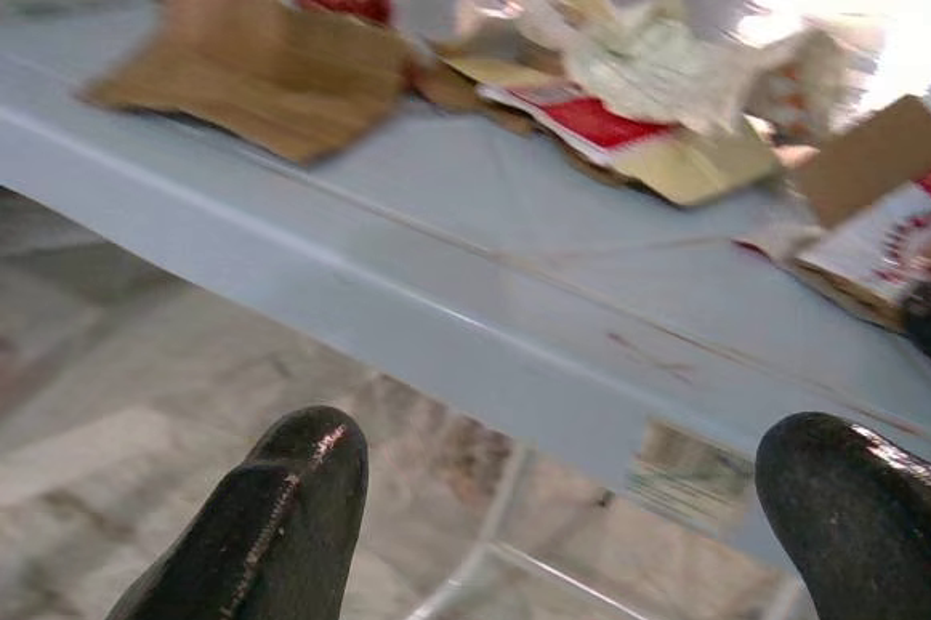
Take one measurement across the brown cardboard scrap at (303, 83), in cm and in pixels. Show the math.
Real span ≈ 10.8 cm
Opposite edges: (150, 40), (392, 108)
Span in pixels = √((392 - 150)² + (108 - 40)²) = 251 px
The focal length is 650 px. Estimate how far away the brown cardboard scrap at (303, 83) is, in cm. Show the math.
Distance from the camera = focal length × real span / span in pixels = 650 × 10.8 / 251 = 28.0 cm
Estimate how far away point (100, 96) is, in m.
0.261
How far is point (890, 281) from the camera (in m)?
0.226
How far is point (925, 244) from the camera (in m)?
0.241
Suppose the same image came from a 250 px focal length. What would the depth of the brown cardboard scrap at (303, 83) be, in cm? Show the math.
Distance from the camera = focal length × real span / span in pixels = 250 × 10.8 / 251 = 10.8 cm
